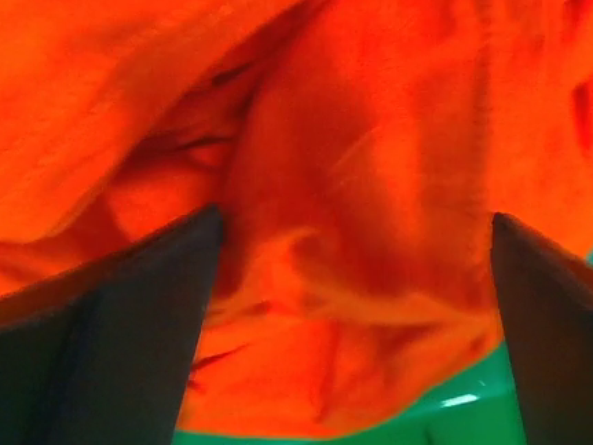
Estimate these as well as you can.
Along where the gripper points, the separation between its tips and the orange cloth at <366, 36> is 1.3 in.
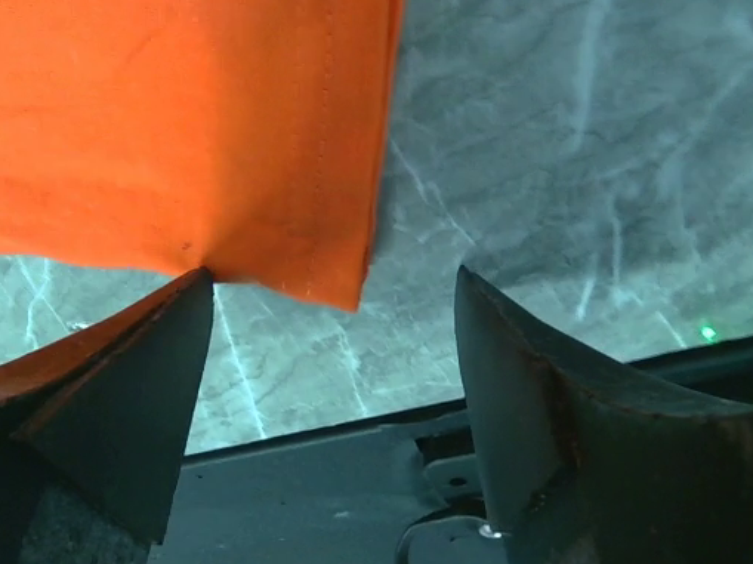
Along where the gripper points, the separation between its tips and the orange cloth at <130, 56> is 0.7 in.
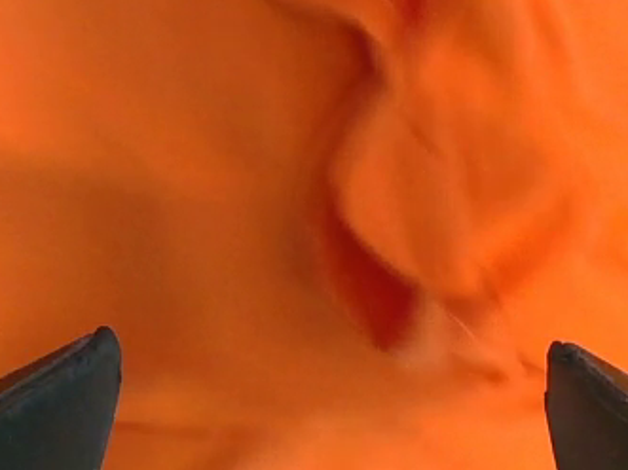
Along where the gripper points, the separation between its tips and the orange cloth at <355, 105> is 2.7 in.
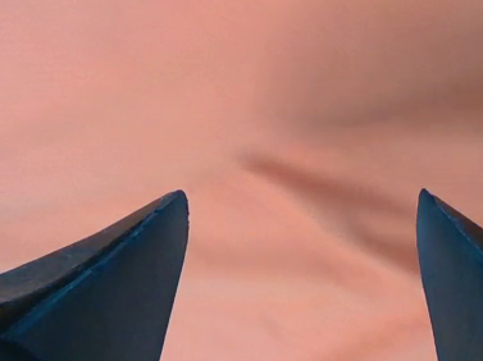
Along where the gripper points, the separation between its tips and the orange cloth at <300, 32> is 2.6 in.
